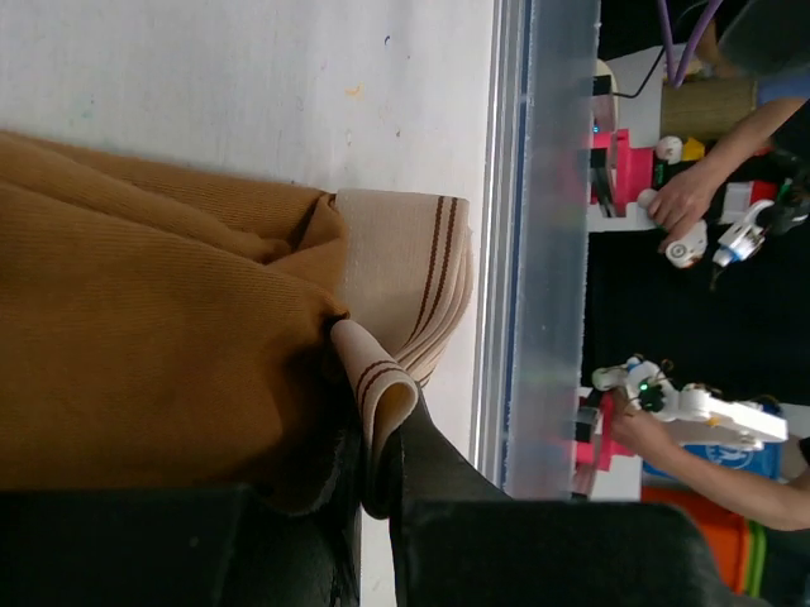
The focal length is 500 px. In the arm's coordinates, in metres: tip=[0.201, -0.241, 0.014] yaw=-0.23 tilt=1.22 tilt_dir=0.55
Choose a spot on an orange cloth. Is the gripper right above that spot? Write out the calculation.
Orange cloth: pixel (170, 306)
Where the gripper would land: (343, 382)
Offset right in the image ≈ -0.070 m
Offset up in the image ≈ 0.032 m
Image right, in the arm's axes = (cos(yaw), sin(yaw)) = (cos(-0.23), sin(-0.23)) = (0.974, -0.228)
Image up, in the arm's axes = (-sin(yaw), cos(yaw)) = (0.228, 0.974)
Move = offset right × image right + offset up × image up = -0.070 × (0.974, -0.228) + 0.032 × (0.228, 0.974) = (-0.061, 0.047) m
New position = tip + move = (0.201, -0.241) + (-0.061, 0.047) = (0.140, -0.194) m
Length of the move = √((-0.061)² + 0.047²) = 0.077 m
Lined up (within 0.02 m)? 0.077 ≥ 0.02, so no
